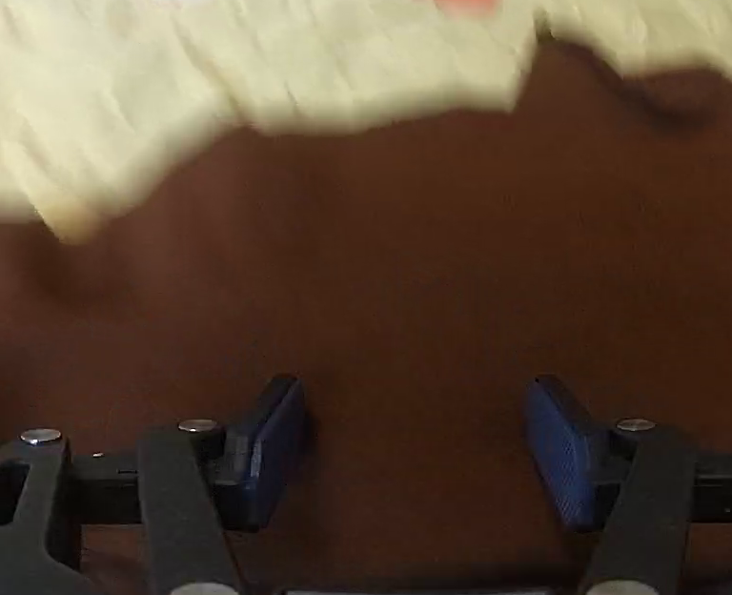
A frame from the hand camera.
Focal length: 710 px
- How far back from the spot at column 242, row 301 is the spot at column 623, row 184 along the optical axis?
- Around 40 mm.
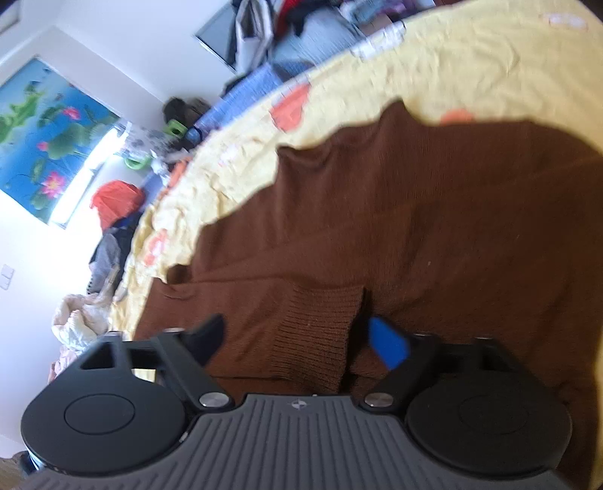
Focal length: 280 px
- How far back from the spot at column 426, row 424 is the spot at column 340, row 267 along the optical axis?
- Around 143 mm.
